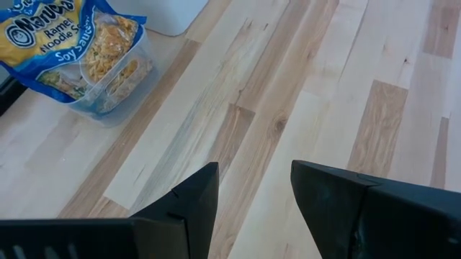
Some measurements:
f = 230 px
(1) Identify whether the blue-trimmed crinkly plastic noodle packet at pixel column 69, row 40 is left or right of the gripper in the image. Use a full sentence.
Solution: The side of the gripper that the blue-trimmed crinkly plastic noodle packet at pixel column 69, row 40 is on is the left.
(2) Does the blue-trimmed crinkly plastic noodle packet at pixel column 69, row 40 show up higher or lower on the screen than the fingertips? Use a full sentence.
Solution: In the picture, the blue-trimmed crinkly plastic noodle packet at pixel column 69, row 40 appears higher than the fingertips.
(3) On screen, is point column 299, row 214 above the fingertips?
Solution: No.
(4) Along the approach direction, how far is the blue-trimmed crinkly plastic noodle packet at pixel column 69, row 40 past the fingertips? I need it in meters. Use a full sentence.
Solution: The blue-trimmed crinkly plastic noodle packet at pixel column 69, row 40 lies ahead of the gripper tips, along the gripper axis, by 0.160 meters.
